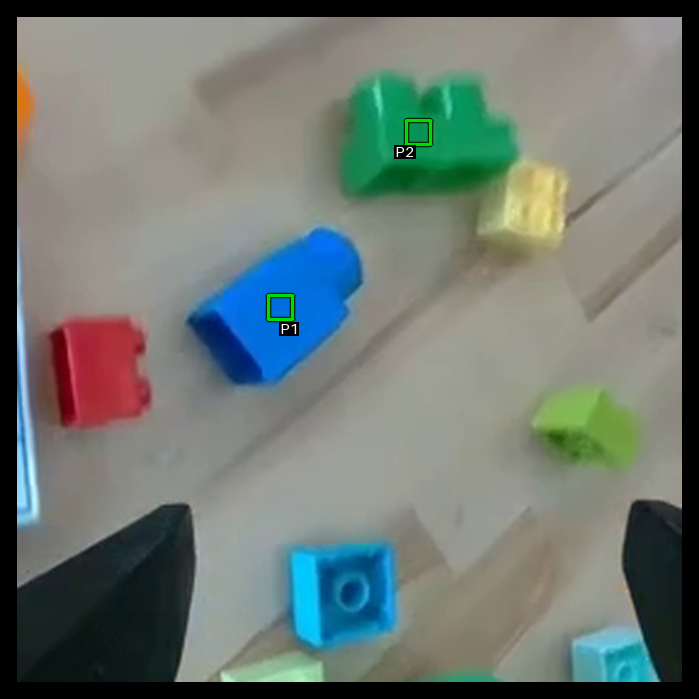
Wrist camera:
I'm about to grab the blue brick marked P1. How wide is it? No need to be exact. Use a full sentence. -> A grasp on the blue brick marked P1 requires a jaw opening of about 34 millimetres.
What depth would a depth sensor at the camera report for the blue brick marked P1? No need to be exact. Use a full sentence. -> The range from the camera to the blue brick marked P1 is 260 millimetres.
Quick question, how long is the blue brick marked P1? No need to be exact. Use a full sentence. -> Measured end to end, the blue brick marked P1 is approximately 63 millimetres.
